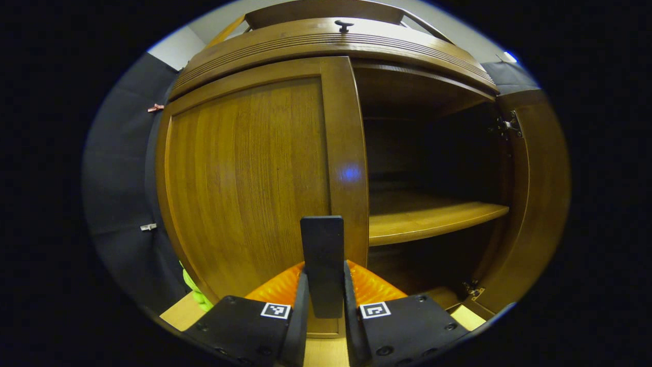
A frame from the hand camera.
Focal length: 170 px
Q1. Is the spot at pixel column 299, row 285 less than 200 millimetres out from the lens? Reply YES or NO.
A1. YES.

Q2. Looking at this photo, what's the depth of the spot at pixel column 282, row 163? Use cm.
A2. 14.6 centimetres.

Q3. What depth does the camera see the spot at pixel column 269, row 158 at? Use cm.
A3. 14.5 centimetres.

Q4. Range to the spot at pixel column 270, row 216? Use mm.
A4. 152 millimetres.

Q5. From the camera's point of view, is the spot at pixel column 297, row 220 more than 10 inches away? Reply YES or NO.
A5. NO.

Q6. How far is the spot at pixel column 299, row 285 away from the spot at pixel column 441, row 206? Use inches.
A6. 8.5 inches.

